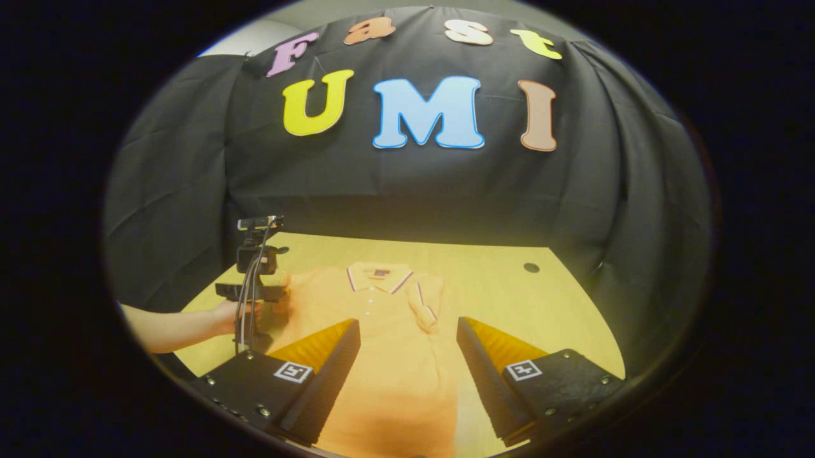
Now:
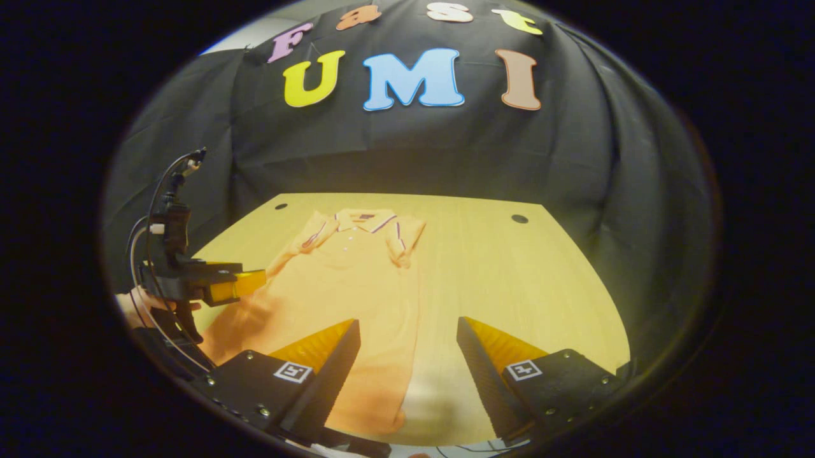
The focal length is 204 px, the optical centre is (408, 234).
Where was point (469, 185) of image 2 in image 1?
[481, 232]
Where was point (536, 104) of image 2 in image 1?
[552, 145]
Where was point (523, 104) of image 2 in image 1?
[540, 145]
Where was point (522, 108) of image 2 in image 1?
[539, 150]
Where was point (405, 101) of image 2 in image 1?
[420, 140]
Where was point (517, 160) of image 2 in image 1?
[530, 206]
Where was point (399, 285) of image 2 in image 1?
[432, 355]
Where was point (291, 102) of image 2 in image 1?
[291, 128]
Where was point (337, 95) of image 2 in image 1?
[344, 125]
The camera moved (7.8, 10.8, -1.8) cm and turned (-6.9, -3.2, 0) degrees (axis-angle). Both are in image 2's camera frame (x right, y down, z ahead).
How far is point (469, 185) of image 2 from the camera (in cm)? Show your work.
In image 1: (481, 232)
Lens distortion: too large to triangulate
Depth ≈ 67.7 cm
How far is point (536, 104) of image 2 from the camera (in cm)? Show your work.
In image 1: (552, 145)
Lens distortion: too large to triangulate
Depth ≈ 45.1 cm
